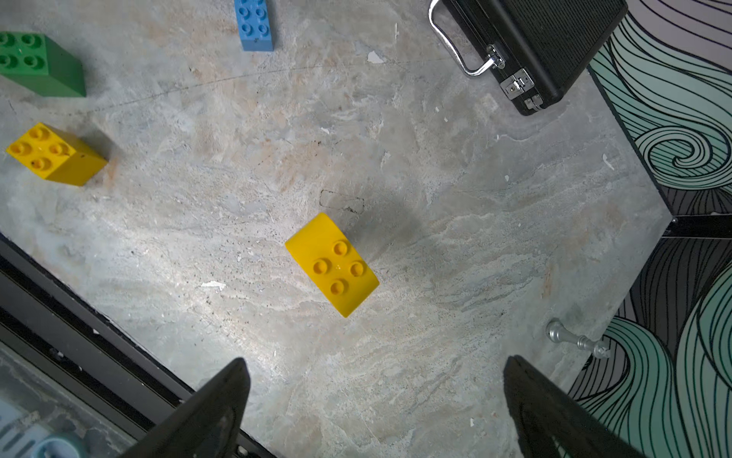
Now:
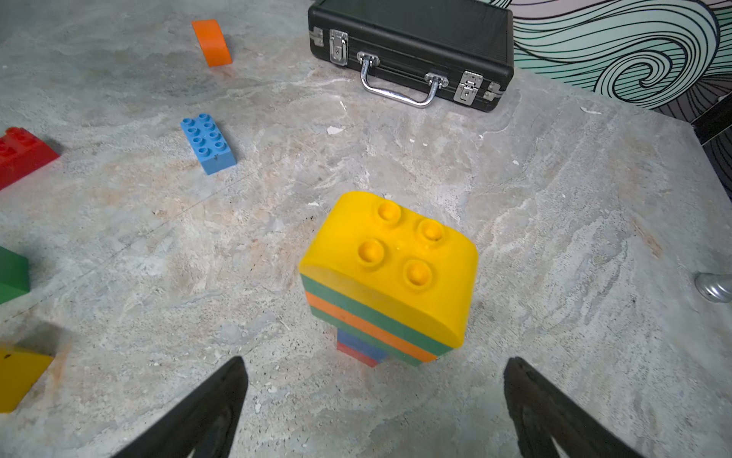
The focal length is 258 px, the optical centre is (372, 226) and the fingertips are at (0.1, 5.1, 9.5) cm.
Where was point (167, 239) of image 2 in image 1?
[198, 102]
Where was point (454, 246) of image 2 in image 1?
[365, 278]
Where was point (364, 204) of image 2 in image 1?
[331, 234]
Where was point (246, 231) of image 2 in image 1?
[263, 128]
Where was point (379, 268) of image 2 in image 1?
[318, 277]
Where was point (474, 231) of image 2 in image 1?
[435, 218]
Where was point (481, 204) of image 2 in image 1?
[454, 199]
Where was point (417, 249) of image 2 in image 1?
[345, 273]
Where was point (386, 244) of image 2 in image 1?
[331, 265]
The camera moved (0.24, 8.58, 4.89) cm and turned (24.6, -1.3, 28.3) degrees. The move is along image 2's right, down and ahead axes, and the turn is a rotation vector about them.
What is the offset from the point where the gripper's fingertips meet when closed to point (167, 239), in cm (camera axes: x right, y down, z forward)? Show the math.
Match in image 1: (198, 102)
Lens distortion: small, but non-square pixels can throw off triangulation
Depth by eye ≈ 23.4 cm
Right of the camera = (x - centre x) * depth / focal length = (167 - 372) * 23.4 / 258 = -18.6 cm
Down from the camera = (y - centre y) * depth / focal length = (239 - 226) * 23.4 / 258 = 1.2 cm
Offset = (right, down, depth) - fingertips = (-18.6, 1.2, 23.4) - (0.1, 5.1, 9.5) = (-18.7, -3.9, 13.9) cm
If I closed now, would that point be between the fingertips? no
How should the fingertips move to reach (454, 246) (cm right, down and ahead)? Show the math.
Match in image 1: (365, 278)
Lens distortion: small
Corrected for the turn = (365, 278) rotated by (-24.6, 1.3, -28.3) degrees = (432, 403)
Disparity in y = 403 - 246 = 157 px
Pixels from centre = 403 - 226 = 177 px
Depth = (focal length * move down - pixels from centre * move ahead) / disparity = (258 * 8.58 - 177 * 4.89) / 157 = (2213.64 - 865.53) / 157 = 1348.11 / 157 = 8.6 cm
Right of the camera = (x - centre x) * depth / focal length = (454 - 372) * 8.6 / 258 = 2.7 cm
Down from the camera = (y - centre y) * depth / focal length = (246 - 226) * 8.6 / 258 = 0.7 cm
Offset = (right, down, depth) - fingertips = (2.7, 0.7, 8.6) - (0.1, 5.1, 9.5) = (2.6, -4.4, -0.9) cm
If I closed now, would that point be between the fingertips? no
